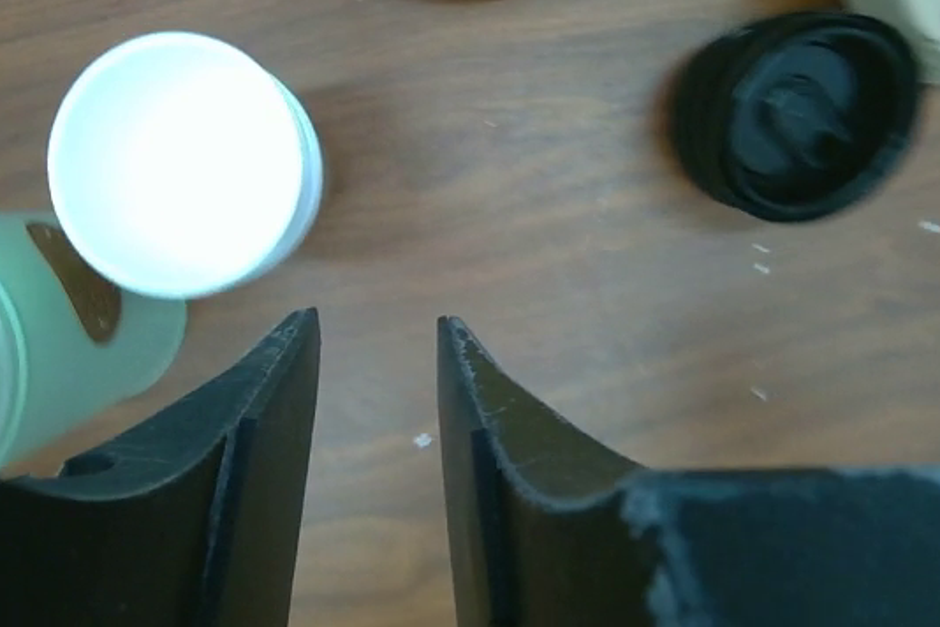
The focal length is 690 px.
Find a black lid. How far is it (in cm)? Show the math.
Position in the image: (796, 110)
Edges: (795, 14), (795, 221)
Apparent size = 221 - 14 = 207 px
Physical size ≈ 8.7 cm
Depth = focal length * physical size / apparent size = 690 * 8.7 / 207 = 29.0 cm
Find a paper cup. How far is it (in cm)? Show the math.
Position in the image: (185, 168)
Edges: (88, 261), (271, 78)
Apparent size = sqrt((271 - 88)^2 + (261 - 78)^2) = 259 px
Physical size ≈ 8.8 cm
Depth = focal length * physical size / apparent size = 690 * 8.8 / 259 = 23.4 cm
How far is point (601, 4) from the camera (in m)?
0.345
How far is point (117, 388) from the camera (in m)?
0.311
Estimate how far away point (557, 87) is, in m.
0.348
